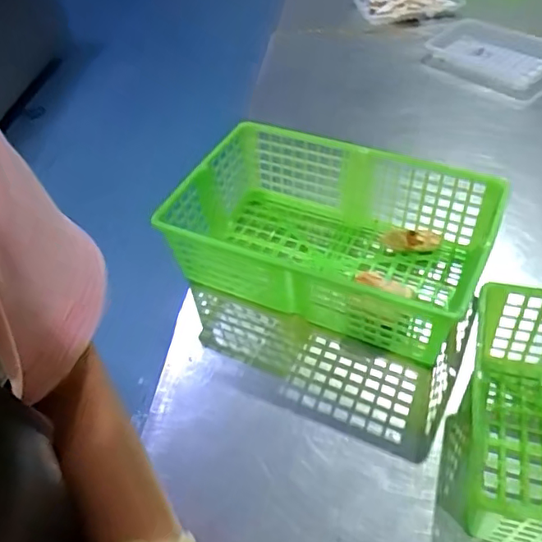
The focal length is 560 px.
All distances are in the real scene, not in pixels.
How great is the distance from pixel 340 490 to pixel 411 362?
154 mm

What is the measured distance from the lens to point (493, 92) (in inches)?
35.84

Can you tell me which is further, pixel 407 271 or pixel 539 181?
pixel 539 181

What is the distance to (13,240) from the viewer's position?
0.289 metres

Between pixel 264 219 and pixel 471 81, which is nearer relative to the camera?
pixel 264 219

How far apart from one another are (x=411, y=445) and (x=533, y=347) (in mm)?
157

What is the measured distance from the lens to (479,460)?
1.665ft

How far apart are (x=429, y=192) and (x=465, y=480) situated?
32.1 cm

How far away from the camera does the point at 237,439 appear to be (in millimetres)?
538

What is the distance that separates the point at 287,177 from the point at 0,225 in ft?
1.616

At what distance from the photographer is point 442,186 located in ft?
2.122

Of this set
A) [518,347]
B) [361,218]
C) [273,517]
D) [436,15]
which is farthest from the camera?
[436,15]

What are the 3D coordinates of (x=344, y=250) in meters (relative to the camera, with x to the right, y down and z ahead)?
(0.090, -0.025, 0.690)

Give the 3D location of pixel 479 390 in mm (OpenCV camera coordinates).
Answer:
(206, 118, 556)

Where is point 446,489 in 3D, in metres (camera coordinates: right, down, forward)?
(0.155, 0.193, 0.499)

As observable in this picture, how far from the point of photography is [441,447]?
0.524m

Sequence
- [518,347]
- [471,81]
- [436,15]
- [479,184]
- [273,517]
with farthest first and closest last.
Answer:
[436,15] > [471,81] > [479,184] > [518,347] > [273,517]

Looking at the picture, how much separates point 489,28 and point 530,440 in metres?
0.763

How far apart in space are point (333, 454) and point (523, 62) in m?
0.805

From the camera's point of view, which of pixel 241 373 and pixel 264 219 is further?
pixel 264 219

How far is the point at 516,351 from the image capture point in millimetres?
562

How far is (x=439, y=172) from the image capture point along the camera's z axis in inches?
25.06

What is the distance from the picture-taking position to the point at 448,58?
0.991 m
